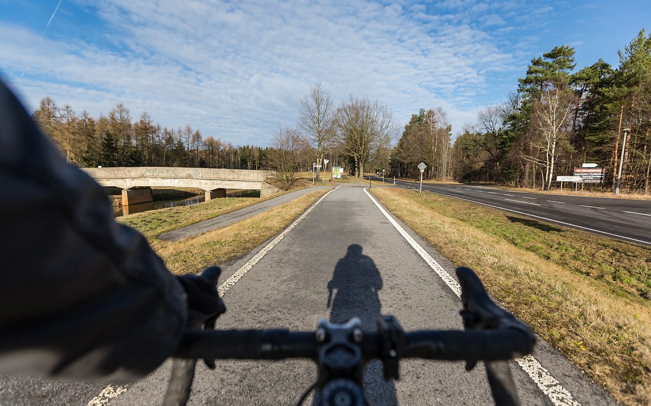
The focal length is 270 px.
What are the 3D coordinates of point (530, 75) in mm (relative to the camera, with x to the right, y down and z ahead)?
(27367, -17073, 36031)

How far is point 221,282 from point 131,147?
6564 centimetres

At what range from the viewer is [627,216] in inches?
478

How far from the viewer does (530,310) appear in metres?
3.24

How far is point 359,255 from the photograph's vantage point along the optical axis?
17.3ft

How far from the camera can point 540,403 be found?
192cm

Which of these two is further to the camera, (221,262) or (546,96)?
(546,96)

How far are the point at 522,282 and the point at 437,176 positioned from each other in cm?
5852

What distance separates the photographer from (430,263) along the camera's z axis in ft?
15.9

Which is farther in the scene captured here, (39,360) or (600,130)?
(600,130)

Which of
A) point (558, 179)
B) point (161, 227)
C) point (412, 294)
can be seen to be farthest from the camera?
point (558, 179)

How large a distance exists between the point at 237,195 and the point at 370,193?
105 ft

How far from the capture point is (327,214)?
10641 mm

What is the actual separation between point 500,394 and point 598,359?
2244 millimetres

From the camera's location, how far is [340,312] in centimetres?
310

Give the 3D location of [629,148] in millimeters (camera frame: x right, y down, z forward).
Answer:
(28495, -5067, 25312)

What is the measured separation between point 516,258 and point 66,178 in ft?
22.3

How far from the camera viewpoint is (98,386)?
6.85ft

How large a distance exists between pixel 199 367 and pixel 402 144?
68.7 m

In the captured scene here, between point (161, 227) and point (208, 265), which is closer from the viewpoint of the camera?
point (208, 265)

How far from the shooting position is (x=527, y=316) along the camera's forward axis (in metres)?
3.12

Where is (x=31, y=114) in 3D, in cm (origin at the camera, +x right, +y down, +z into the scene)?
(-56, -17, 51)

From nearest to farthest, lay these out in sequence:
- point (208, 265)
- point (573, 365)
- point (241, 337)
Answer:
point (241, 337)
point (573, 365)
point (208, 265)
